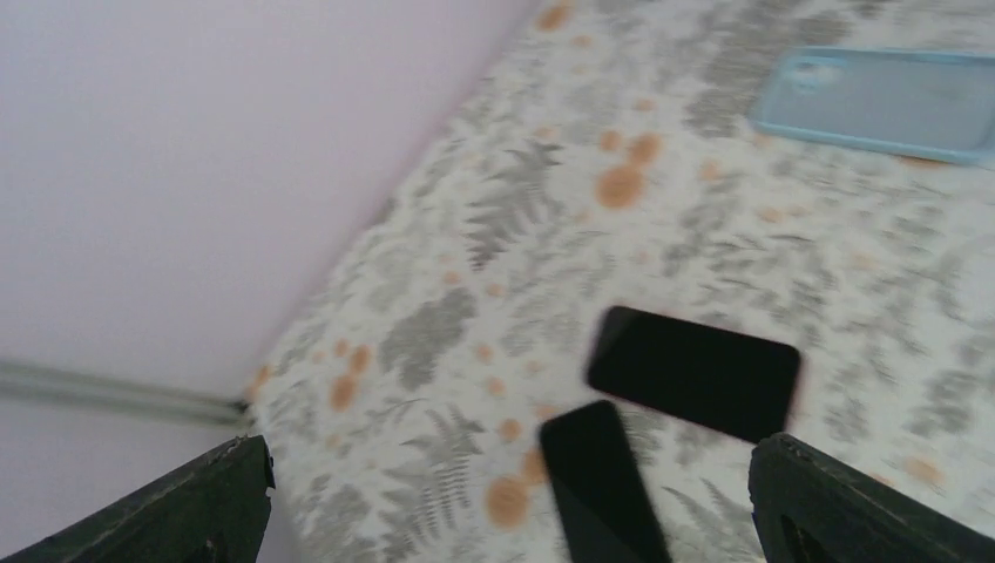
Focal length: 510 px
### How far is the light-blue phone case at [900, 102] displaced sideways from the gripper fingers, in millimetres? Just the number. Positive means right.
281

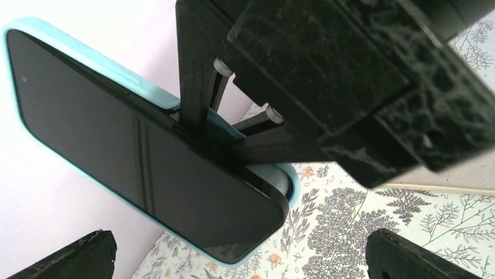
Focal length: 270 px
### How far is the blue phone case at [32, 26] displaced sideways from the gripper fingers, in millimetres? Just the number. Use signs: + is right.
-87

